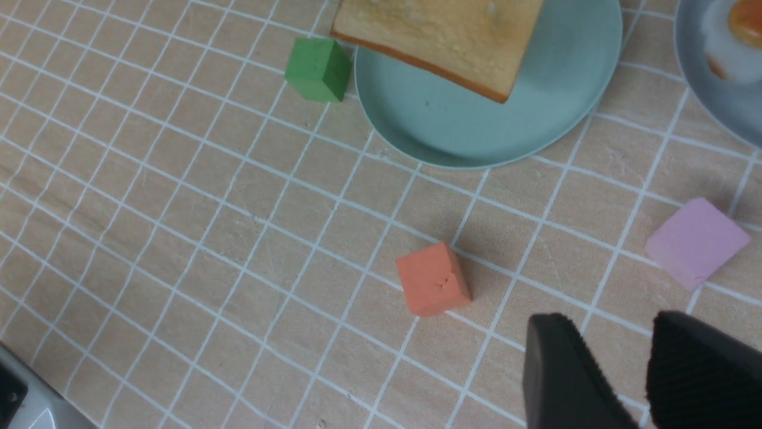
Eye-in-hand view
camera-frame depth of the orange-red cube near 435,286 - 0.328 m.
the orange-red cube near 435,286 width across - 0.038 m.
